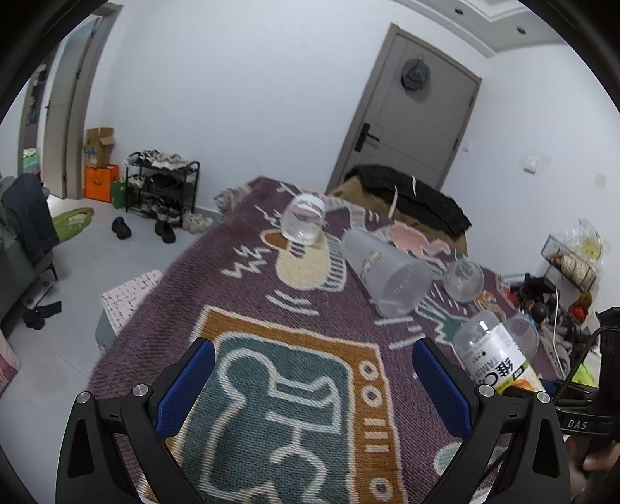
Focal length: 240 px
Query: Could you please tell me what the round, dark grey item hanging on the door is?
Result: A hat
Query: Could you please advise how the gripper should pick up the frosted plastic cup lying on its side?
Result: Grip it gently around its sides so the thin plastic isn't crushed.
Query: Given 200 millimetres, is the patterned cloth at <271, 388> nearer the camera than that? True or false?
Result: True
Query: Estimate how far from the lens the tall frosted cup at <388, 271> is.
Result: Looks like 264 millimetres.
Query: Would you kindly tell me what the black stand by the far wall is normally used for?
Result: Storing shoes
